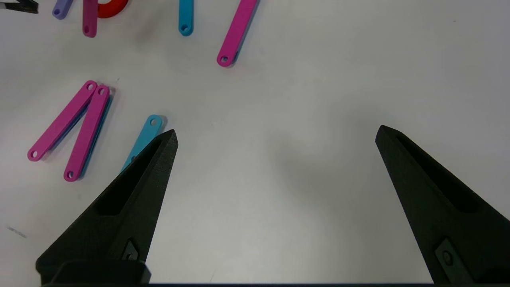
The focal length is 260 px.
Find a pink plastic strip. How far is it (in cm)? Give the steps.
Position in the image: (55, 130)
Endpoints: (31, 160), (95, 82)
Span in pixels = √((95 - 31)² + (160 - 82)²) = 101 px
True span ≈ 13.0 cm
Distance = focal length · true span / span in pixels = 260 · 13.0 / 101 = 33.5 cm
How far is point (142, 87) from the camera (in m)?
0.343
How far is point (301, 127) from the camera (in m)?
0.300
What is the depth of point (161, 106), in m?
0.333
